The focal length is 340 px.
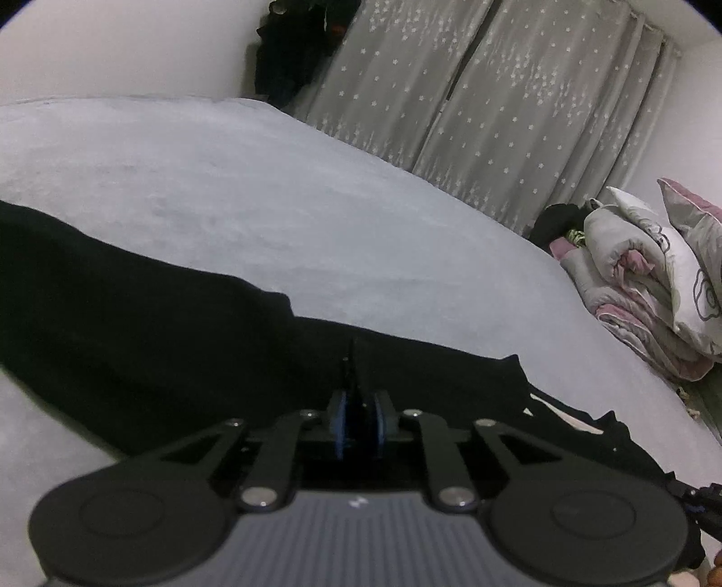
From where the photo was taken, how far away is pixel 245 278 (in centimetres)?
22.1

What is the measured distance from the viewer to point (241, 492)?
2.38 inches

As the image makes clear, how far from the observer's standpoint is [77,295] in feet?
0.444

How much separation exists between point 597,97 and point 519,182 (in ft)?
2.999

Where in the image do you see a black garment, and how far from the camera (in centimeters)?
(148, 324), 14.7 centimeters

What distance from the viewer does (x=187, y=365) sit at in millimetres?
143

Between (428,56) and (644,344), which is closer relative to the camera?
(644,344)

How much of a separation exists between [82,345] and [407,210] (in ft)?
1.934

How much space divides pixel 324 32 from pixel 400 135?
2.943 feet

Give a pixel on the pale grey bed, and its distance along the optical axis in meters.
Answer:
(280, 211), 0.346 meters

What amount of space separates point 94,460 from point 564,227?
74.55 inches

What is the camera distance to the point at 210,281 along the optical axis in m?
0.198

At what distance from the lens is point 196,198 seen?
29.0cm

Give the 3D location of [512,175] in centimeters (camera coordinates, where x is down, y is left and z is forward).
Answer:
(-93.8, -101.6, 191.7)

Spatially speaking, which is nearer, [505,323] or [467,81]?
[505,323]

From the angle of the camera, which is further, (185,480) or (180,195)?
(180,195)

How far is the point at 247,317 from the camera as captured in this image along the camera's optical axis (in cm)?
18.4

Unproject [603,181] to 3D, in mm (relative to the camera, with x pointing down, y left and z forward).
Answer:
(-915, -1645, 1680)

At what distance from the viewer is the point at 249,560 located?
0.042m
